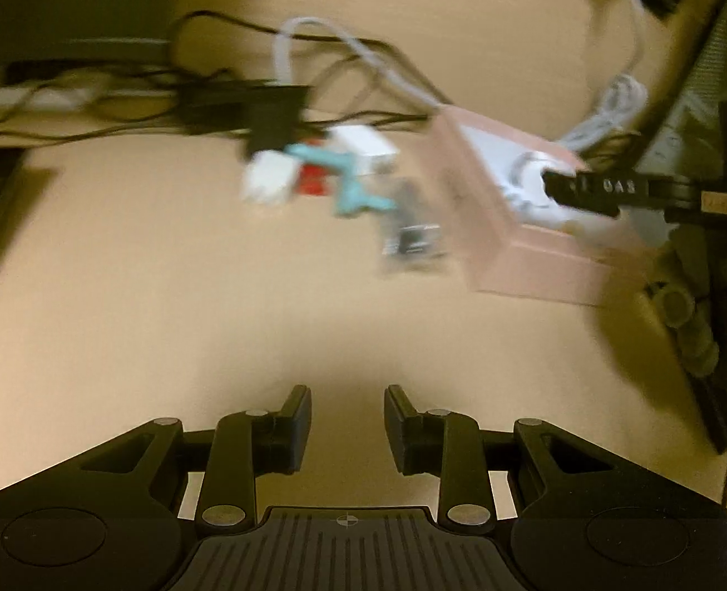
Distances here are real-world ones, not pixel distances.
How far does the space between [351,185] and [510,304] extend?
0.158m

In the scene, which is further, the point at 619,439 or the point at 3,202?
the point at 619,439

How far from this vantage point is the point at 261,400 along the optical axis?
209 mm

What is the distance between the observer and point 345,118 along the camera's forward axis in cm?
44.2

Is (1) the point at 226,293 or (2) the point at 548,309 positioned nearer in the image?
(1) the point at 226,293

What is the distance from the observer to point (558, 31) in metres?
0.378

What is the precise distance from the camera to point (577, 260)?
0.301 metres

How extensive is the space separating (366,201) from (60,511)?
295mm

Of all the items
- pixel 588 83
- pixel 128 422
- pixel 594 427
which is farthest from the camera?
pixel 588 83

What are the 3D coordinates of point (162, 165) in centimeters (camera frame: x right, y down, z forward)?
(-16.7, -10.9, 30.5)

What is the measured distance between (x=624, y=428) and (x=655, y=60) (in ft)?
1.586

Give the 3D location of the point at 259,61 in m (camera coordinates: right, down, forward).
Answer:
(-0.110, -0.253, 0.387)

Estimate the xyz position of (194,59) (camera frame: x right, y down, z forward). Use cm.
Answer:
(-18.0, -25.7, 37.0)

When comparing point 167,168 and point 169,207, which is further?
point 167,168

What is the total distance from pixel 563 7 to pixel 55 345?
569mm

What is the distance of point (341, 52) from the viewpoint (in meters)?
0.392

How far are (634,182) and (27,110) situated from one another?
0.537 m

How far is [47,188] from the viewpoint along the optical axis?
0.251 metres

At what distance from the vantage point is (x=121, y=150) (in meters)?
0.303

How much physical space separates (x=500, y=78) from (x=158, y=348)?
1.498 ft

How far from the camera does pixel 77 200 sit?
254mm

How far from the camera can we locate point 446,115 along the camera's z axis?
1.228 feet

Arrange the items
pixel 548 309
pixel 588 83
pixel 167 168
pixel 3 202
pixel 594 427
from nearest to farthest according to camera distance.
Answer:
pixel 3 202 < pixel 594 427 < pixel 167 168 < pixel 548 309 < pixel 588 83
